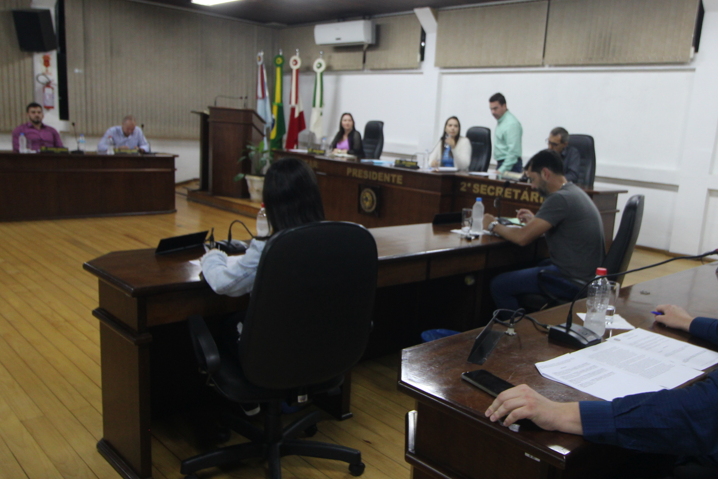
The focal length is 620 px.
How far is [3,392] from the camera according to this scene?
3089 mm

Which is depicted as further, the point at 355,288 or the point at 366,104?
the point at 366,104

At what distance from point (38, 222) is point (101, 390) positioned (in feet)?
17.9

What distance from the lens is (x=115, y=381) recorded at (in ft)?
7.85

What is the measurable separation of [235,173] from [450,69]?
3.60 m

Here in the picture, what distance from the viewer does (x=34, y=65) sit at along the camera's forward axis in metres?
9.56

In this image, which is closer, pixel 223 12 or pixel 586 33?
pixel 586 33

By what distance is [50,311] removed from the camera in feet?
14.1

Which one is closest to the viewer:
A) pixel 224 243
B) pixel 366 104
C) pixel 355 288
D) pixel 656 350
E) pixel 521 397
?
pixel 521 397

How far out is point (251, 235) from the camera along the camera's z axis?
285cm

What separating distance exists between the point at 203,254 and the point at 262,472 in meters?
0.89

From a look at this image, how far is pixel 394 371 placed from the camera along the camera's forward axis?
3.45 m

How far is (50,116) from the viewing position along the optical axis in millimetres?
9777

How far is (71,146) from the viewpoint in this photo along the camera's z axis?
9.94 metres

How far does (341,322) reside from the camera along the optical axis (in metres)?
2.08

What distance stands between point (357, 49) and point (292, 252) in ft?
30.4

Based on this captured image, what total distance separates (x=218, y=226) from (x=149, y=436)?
17.9ft

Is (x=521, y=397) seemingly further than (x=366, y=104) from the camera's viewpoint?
No

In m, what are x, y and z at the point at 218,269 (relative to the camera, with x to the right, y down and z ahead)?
(-0.47, 0.10, 2.14)

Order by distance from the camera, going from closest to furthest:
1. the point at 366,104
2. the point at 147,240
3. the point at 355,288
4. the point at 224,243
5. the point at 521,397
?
1. the point at 521,397
2. the point at 355,288
3. the point at 224,243
4. the point at 147,240
5. the point at 366,104

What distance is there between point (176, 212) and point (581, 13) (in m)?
5.77

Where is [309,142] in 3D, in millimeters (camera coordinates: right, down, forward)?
(-813, -1633, 10775)

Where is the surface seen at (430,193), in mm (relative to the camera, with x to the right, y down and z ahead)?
(728, -453, 6219)
